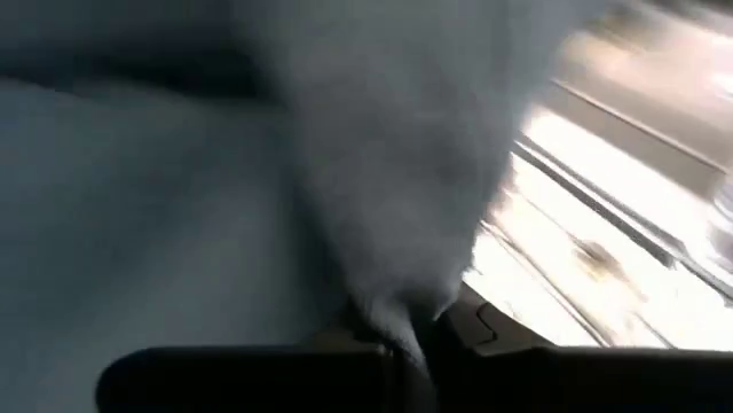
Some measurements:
Which is closer to the camera if you compare the spot at pixel (699, 371) and the spot at pixel (473, 351)? the spot at pixel (699, 371)
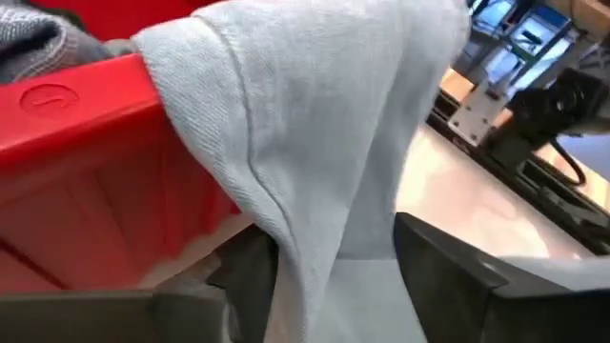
Which is closer to the camera if you compare the spot at pixel (532, 124) and the spot at pixel (205, 280)? the spot at pixel (205, 280)
